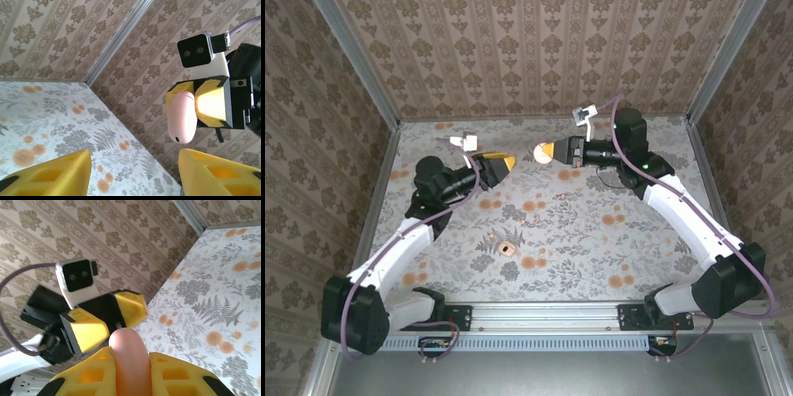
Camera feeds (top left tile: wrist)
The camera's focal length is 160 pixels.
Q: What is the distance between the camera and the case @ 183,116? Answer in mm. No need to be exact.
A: roughly 142 mm
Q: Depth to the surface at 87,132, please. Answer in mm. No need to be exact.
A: roughly 585 mm
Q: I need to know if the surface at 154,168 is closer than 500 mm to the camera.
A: no
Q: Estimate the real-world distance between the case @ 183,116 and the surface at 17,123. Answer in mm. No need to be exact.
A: roughly 457 mm
